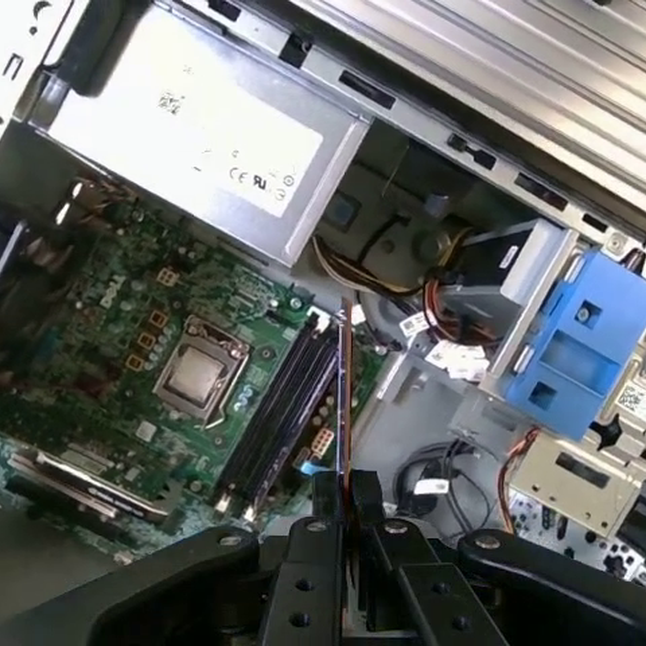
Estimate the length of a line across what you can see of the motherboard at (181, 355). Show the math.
True size ~ 24.5 cm
Opposite edges: (78, 535), (239, 257)
Apparent size = sqrt((239 - 78)**2 + (535 - 257)**2) = 321 px
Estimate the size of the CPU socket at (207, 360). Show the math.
True size ~ 6.7 cm
Opposite edges: (183, 412), (222, 331)
Apparent size = sqrt((222 - 183)**2 + (412 - 331)**2) = 90 px
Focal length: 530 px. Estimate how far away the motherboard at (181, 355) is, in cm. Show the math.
Distance from the camera = focal length * true size / apparent size = 530 * 24.5 / 321 = 40.5 cm
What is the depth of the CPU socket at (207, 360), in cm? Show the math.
Distance from the camera = focal length * true size / apparent size = 530 * 6.7 / 90 = 39.5 cm
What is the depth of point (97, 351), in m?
0.394
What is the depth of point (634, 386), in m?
0.256
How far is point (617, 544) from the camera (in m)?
0.306
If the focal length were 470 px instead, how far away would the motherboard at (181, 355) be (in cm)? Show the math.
Distance from the camera = focal length * true size / apparent size = 470 * 24.5 / 321 = 35.9 cm
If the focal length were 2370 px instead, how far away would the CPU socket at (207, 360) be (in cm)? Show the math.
Distance from the camera = focal length * true size / apparent size = 2370 * 6.7 / 90 = 176.4 cm
